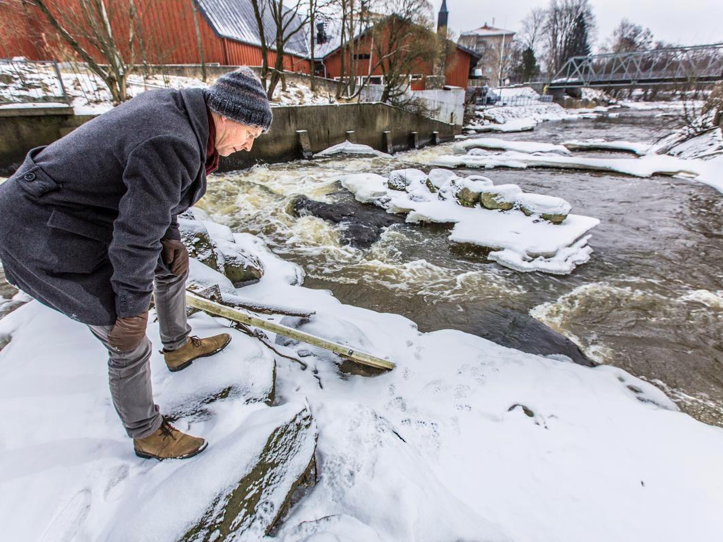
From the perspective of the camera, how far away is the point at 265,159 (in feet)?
39.9

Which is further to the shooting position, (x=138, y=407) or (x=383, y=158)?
(x=383, y=158)

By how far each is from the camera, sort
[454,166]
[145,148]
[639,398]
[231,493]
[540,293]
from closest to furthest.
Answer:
[145,148] → [231,493] → [639,398] → [540,293] → [454,166]

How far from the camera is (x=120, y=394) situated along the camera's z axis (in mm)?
1418

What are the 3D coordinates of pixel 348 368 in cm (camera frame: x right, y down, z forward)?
(-11, 78, 277)

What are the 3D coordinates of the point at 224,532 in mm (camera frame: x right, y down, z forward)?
(-539, 1026, 1340)

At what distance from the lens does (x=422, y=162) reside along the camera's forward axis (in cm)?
1461

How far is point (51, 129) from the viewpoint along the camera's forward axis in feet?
27.1

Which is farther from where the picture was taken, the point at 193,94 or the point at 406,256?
the point at 406,256

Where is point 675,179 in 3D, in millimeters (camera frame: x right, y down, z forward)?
(9533, -2768, 10691)

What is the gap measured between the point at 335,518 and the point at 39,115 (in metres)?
11.1

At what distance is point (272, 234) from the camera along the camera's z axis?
6.50 m

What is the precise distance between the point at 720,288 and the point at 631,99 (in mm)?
55101

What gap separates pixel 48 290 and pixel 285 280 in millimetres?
3352

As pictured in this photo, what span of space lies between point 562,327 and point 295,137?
38.2ft

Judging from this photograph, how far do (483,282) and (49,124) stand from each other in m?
10.6

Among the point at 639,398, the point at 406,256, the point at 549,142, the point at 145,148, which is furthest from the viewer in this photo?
the point at 549,142

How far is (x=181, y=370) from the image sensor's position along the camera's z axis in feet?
6.51

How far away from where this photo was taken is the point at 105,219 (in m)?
1.27

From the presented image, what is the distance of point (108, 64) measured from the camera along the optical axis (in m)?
10.7

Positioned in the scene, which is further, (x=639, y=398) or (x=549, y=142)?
(x=549, y=142)

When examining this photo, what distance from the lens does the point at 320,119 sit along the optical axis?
1365cm

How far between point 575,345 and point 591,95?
55.2 metres
